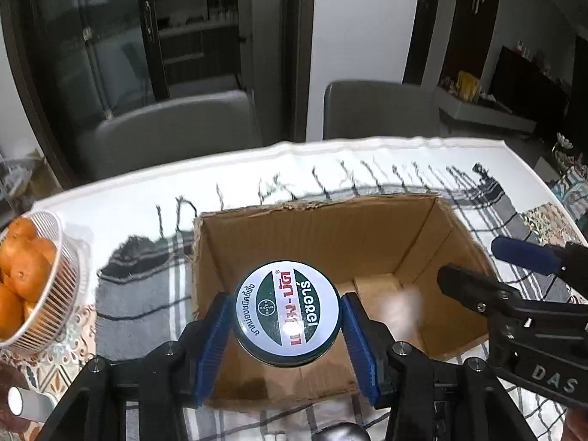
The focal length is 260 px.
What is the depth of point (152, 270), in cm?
33.5
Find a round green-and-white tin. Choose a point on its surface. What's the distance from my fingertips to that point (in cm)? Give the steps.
Where the fingertips would meet: at (285, 300), depth ~ 13.1 cm
Round green-and-white tin: at (287, 318), depth ~ 10.4 cm
Ahead = object depth - fingertip depth = 10.4 - 13.1 = -2.7 cm
Right of the fingertips ~ 0.1 cm
Down from the fingertips ~ 0.1 cm
Distance = sqrt(ahead**2 + right**2 + down**2) = sqrt((-2.7)**2 + 0.1**2 + 0.1**2) = 2.7 cm
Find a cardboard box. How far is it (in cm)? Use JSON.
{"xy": [375, 245], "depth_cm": 27.7}
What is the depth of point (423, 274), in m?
0.272
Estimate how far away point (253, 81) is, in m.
1.339
